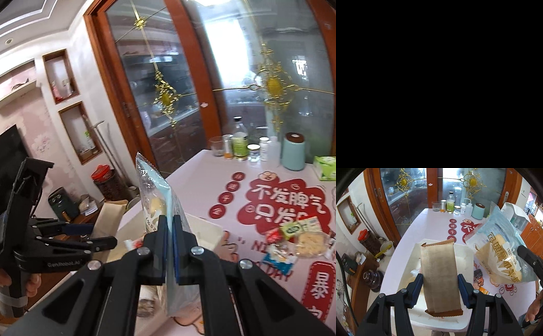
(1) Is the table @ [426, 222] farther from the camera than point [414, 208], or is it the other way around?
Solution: point [414, 208]
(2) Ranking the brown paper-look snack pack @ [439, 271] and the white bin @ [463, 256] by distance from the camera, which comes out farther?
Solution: the white bin
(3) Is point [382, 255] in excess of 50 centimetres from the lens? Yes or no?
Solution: yes
